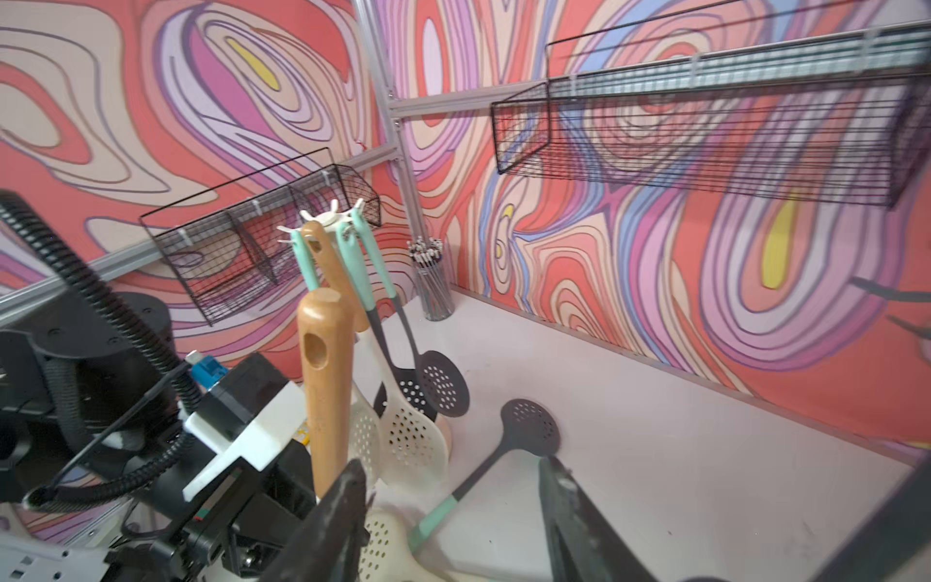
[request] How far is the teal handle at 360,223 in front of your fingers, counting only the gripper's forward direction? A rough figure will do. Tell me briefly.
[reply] Something like 27 cm.
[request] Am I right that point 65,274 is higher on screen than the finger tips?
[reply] Yes.
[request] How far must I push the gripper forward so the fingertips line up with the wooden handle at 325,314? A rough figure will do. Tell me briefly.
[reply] 5 cm in the pointing direction.
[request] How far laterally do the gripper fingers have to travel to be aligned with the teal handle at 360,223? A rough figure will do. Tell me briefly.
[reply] Just about 10 cm left.
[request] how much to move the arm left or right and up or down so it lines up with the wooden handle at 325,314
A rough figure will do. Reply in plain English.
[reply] 5 cm left and 2 cm up to line up with the wooden handle at 325,314.
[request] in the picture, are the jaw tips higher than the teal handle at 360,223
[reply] No.
